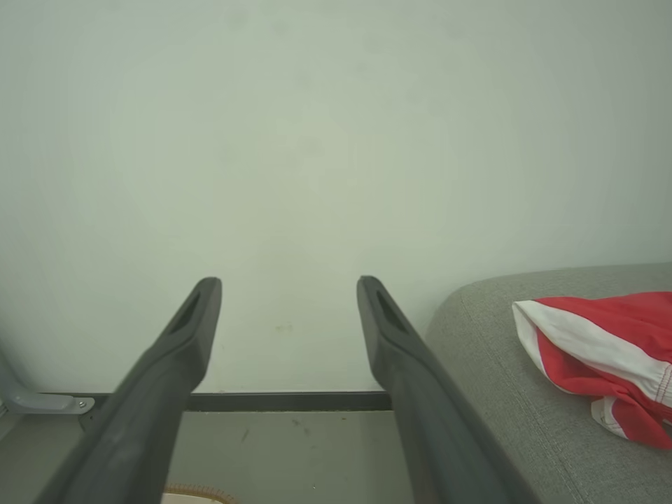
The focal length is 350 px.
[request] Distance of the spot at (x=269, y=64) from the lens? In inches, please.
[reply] around 18.2 in
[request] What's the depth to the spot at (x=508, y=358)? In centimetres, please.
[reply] around 35.7 cm
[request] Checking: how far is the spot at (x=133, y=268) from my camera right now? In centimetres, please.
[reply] around 57.8 cm
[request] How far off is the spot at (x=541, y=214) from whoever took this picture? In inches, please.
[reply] around 20.9 in
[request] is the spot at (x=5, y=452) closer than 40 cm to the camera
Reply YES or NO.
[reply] NO
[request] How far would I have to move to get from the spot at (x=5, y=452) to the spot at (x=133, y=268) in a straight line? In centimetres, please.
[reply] around 52.7 cm
